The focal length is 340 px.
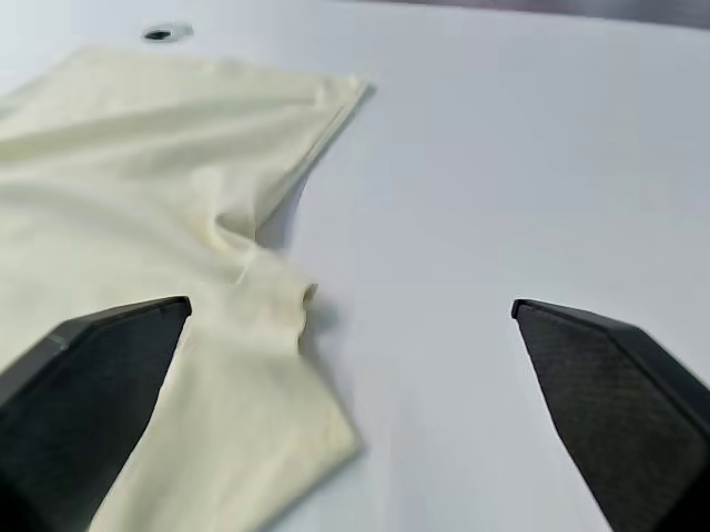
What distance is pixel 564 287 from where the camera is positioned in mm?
186

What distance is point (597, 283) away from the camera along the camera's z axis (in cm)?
18.8

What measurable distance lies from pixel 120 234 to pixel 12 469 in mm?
199

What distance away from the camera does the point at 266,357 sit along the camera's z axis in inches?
6.41

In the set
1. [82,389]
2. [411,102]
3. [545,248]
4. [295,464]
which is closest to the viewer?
[82,389]

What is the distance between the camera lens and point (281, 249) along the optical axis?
0.672 feet

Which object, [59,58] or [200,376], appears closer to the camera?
[200,376]

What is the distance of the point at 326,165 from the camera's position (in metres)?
0.249

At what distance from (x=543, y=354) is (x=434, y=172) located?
0.186 metres

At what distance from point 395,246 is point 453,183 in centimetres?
7.1

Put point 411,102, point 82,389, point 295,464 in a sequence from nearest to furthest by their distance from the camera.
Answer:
point 82,389 → point 295,464 → point 411,102

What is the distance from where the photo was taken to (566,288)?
0.186 metres

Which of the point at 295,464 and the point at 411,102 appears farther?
the point at 411,102

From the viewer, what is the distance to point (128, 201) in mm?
227

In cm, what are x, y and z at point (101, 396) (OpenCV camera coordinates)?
(-4.9, 2.2, 6.6)

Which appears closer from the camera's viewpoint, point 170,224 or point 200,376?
point 200,376

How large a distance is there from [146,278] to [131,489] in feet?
0.348

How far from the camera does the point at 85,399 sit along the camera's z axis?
0.062 meters

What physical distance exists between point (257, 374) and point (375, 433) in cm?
6.0

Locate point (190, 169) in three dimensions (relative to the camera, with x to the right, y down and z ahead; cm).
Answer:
(-12.0, -8.5, 24.7)

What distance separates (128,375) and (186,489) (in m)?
0.084

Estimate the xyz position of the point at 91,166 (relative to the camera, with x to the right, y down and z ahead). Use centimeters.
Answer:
(-19.4, -8.7, 24.8)

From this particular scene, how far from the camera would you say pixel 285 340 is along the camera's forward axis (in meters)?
0.167
